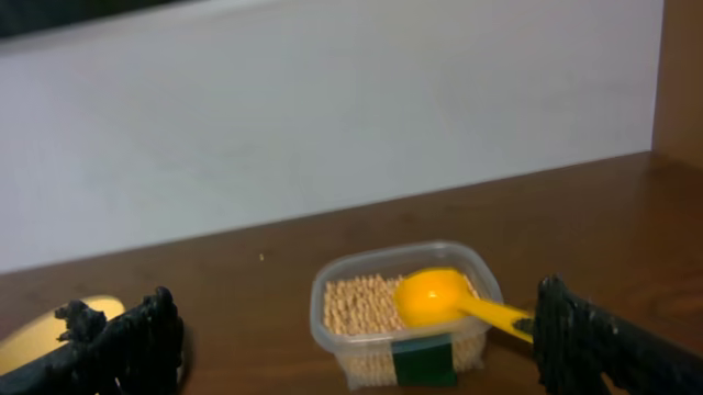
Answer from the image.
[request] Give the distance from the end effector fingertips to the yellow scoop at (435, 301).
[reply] 22.3cm
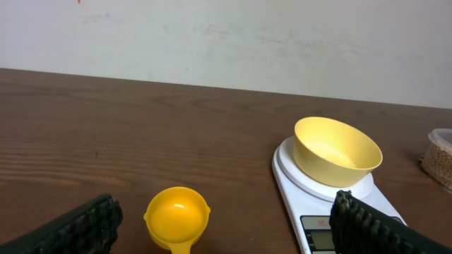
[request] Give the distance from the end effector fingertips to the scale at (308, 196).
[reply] 23.5cm
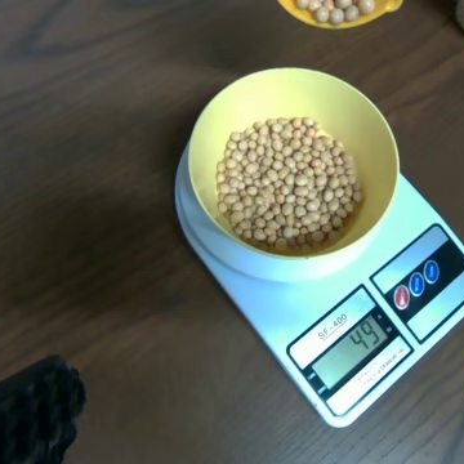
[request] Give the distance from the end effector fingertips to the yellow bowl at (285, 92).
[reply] 21.1cm
